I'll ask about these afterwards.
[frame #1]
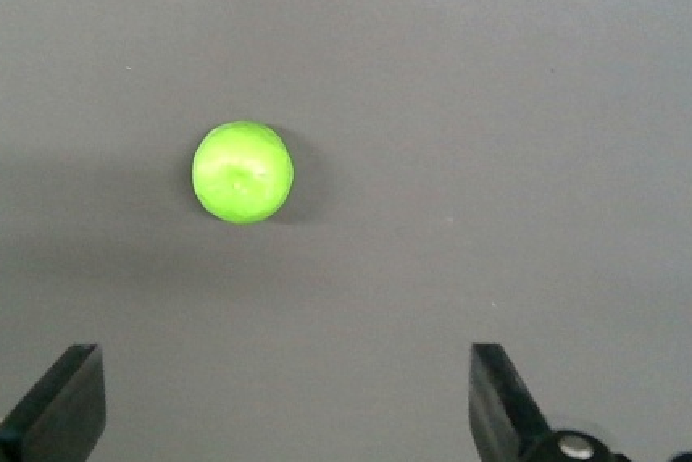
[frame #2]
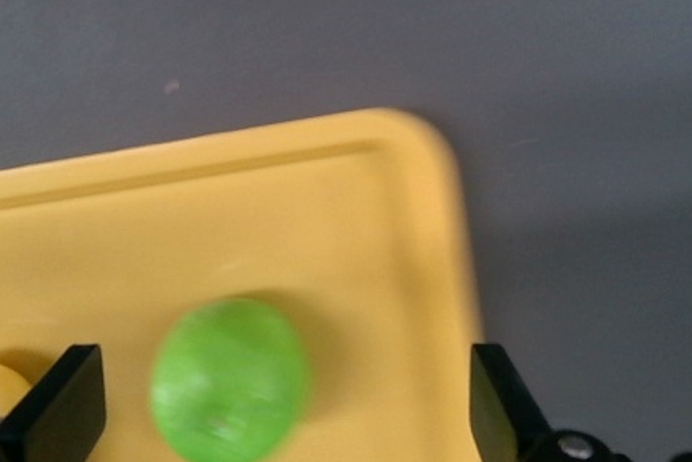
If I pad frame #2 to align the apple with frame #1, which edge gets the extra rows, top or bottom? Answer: Bottom.
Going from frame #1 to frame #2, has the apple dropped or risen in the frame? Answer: Dropped.
